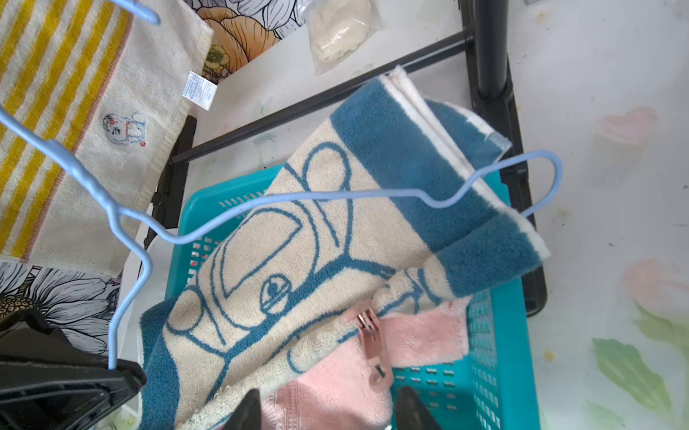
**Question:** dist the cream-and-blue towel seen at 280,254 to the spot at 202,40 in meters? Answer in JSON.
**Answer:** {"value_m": 0.318}

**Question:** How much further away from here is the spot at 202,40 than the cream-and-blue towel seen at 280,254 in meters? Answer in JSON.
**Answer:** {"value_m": 0.134}

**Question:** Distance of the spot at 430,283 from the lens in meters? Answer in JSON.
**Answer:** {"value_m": 0.184}

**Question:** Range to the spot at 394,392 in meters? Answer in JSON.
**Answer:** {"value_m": 0.267}

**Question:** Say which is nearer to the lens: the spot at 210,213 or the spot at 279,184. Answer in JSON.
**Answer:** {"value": "spot at 279,184"}

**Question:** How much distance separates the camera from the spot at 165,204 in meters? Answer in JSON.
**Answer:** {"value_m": 0.522}

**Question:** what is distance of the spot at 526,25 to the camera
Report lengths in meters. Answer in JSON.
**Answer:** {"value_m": 0.338}

